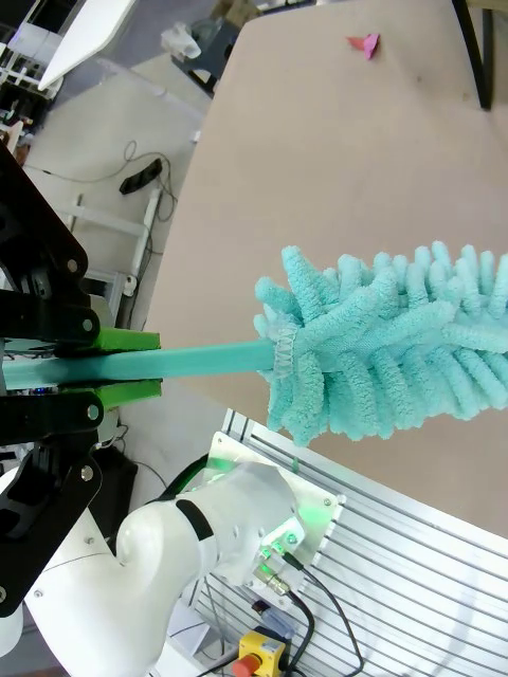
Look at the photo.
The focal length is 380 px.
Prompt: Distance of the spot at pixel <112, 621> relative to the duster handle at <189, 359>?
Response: ~0.292 meters

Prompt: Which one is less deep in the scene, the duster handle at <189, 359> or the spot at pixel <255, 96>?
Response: the duster handle at <189, 359>

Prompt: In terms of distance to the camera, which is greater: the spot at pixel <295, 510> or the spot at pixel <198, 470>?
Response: the spot at pixel <198, 470>

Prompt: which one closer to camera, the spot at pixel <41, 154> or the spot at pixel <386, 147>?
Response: the spot at pixel <386, 147>

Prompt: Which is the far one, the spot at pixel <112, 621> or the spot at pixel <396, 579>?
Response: the spot at pixel <396, 579>

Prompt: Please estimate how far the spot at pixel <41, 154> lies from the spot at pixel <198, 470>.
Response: ~4.051 meters

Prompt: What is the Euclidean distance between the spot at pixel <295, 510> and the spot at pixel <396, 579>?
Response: ~0.186 meters

